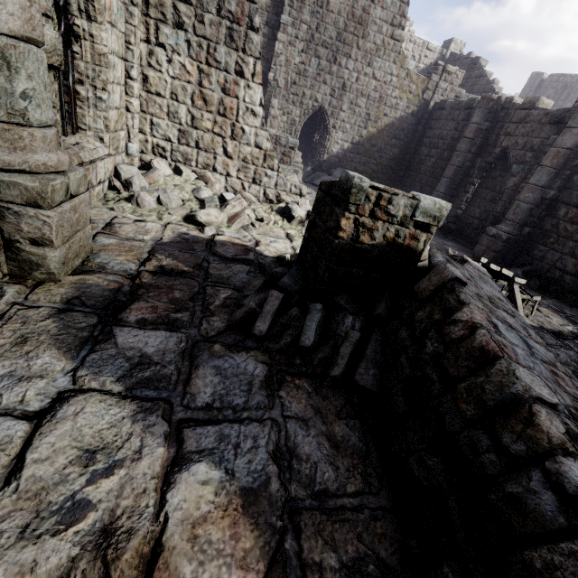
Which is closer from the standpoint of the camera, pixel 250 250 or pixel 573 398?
pixel 573 398

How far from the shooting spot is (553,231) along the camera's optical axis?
993 cm

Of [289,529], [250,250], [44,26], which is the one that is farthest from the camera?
[250,250]

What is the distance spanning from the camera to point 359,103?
1664 centimetres

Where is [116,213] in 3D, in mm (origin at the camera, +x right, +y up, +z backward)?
(-3513, 1532, -5871)

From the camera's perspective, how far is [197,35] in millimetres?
6688

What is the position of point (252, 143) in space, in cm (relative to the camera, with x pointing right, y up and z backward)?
(-101, 402, -796)

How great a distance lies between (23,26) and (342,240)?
373cm

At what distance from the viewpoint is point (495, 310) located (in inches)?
117

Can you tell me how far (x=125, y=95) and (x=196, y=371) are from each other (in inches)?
286

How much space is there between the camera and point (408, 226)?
12.0ft

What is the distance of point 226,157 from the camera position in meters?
8.05

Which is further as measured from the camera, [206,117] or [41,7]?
[206,117]

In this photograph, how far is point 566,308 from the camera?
28.4 ft

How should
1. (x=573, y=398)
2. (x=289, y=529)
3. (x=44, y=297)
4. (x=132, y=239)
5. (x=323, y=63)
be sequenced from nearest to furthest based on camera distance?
(x=289, y=529) → (x=573, y=398) → (x=44, y=297) → (x=132, y=239) → (x=323, y=63)

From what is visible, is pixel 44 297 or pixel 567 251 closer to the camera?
pixel 44 297

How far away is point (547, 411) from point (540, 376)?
518mm

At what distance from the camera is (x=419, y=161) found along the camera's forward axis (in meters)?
17.4

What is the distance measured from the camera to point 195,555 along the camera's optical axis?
1781 mm

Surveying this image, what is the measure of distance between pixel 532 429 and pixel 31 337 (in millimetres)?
4161

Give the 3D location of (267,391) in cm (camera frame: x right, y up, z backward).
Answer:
(-22, -107, -302)

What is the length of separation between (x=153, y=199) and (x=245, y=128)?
3293 mm

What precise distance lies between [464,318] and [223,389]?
7.78 feet
